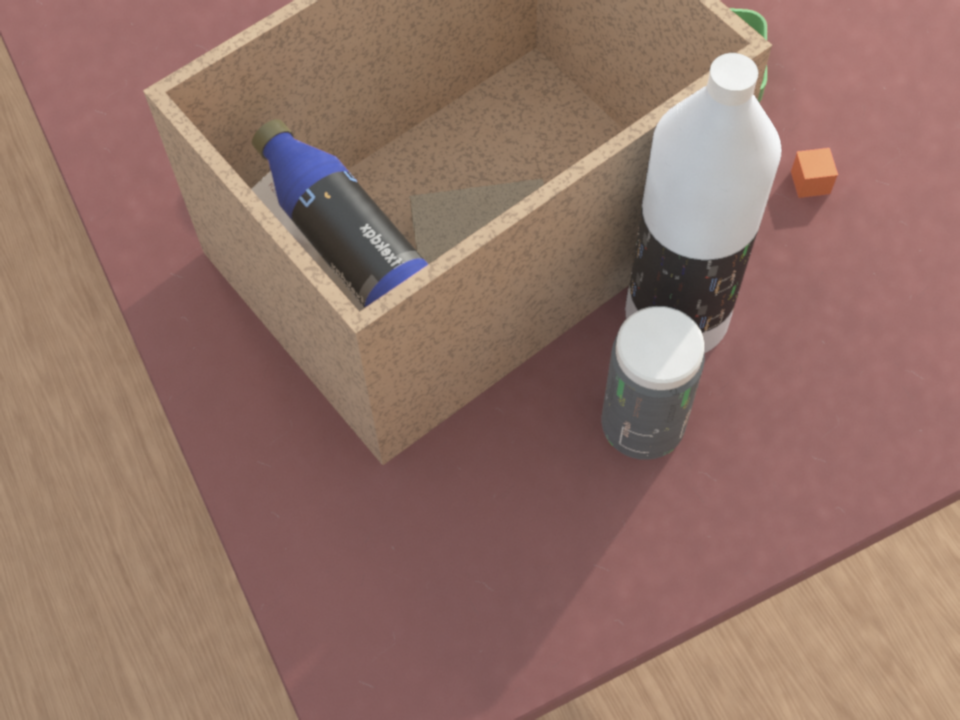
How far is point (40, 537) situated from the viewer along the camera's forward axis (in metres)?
1.971

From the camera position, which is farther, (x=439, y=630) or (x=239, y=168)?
(x=239, y=168)

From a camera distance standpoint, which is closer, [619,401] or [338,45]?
[619,401]

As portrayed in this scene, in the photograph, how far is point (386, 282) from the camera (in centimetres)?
96.0

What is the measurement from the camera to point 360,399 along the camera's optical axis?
0.986 m

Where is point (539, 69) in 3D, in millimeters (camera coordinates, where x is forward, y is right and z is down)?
(1248, 56, -272)

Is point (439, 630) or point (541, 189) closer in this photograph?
point (541, 189)

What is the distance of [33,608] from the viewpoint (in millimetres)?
1921

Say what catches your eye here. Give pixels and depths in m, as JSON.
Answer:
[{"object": "cube", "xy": [814, 172], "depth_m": 1.157}, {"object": "bottle", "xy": [705, 200], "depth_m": 0.906}]

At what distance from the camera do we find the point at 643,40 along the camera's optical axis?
109.7 centimetres

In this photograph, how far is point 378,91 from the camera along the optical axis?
1143 mm

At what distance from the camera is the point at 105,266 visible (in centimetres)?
115.8

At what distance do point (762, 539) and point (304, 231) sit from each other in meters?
0.424

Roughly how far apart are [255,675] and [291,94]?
1050 millimetres

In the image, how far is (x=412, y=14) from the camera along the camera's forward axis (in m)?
1.096

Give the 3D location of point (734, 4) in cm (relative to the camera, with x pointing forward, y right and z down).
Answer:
(128.5, 24.5, -34.2)

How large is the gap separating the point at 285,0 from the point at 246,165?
0.276 meters

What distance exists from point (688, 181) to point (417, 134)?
0.380 m
